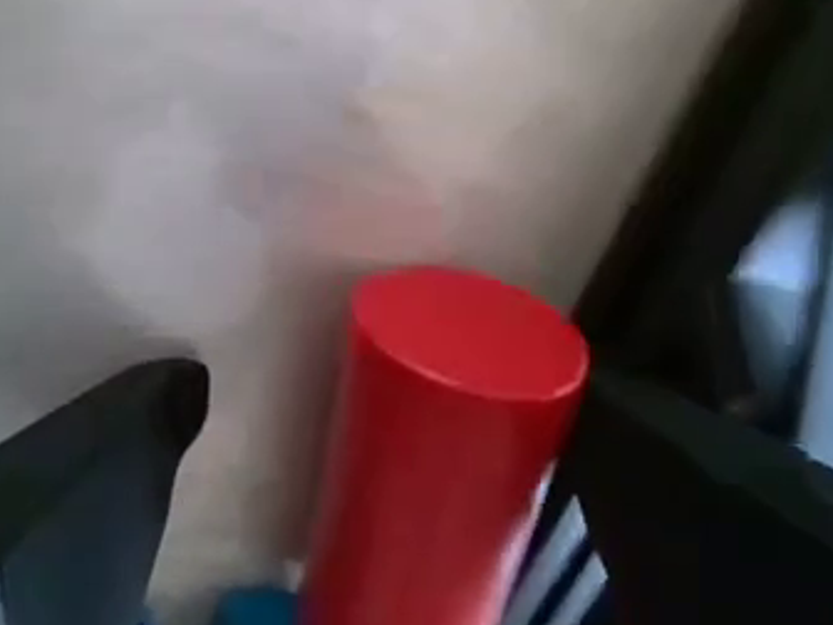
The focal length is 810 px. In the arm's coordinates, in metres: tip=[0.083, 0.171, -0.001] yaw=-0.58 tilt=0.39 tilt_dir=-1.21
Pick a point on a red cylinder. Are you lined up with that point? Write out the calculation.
Red cylinder: pixel (440, 467)
Where the gripper would land: (376, 392)
Error right in the picture ≈ -0.001 m
Error up in the picture ≈ 0.004 m
Picture right, in the arm's axes = (cos(yaw), sin(yaw)) = (cos(-0.58), sin(-0.58)) = (0.836, -0.548)
Picture up, in the arm's axes = (-sin(yaw), cos(yaw)) = (0.548, 0.836)
Move = error right × picture right + error up × picture up = -0.001 × (0.836, -0.548) + 0.004 × (0.548, 0.836) = (0.001, 0.004) m
Target = tip + move = (0.083, 0.171) + (0.001, 0.004) = (0.084, 0.175) m
Distance to move = √(0.001² + 0.004²) = 0.004 m
Lined up (within 0.02 m)? 0.004 < 0.02, so yes
